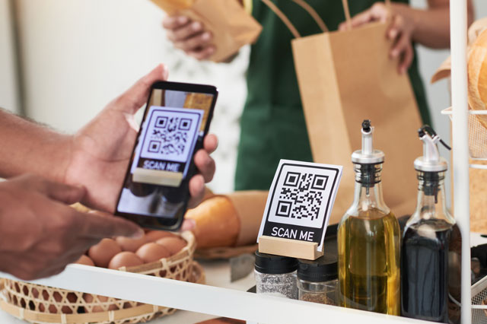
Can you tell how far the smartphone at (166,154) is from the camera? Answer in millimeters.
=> Roughly 1046 millimeters from the viewpoint.
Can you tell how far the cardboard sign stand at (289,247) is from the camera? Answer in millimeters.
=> Roughly 1026 millimeters from the viewpoint.
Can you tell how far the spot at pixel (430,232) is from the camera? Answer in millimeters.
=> Roughly 945 millimeters from the viewpoint.
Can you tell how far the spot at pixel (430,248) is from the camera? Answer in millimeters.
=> Roughly 945 millimeters from the viewpoint.
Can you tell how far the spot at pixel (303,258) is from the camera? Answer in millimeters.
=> Roughly 1025 millimeters from the viewpoint.
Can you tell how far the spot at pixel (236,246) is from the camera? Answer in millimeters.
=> Roughly 1412 millimeters from the viewpoint.
